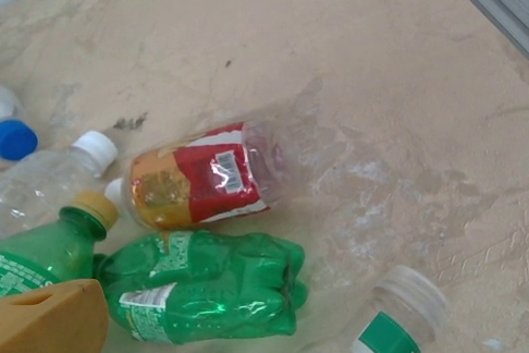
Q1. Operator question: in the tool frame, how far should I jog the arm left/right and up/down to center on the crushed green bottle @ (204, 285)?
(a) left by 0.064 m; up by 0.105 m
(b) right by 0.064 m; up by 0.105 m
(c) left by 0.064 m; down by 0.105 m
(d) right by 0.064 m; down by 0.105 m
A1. (c) left by 0.064 m; down by 0.105 m

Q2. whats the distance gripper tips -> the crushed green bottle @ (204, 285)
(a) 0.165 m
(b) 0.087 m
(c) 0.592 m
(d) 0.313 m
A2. (a) 0.165 m

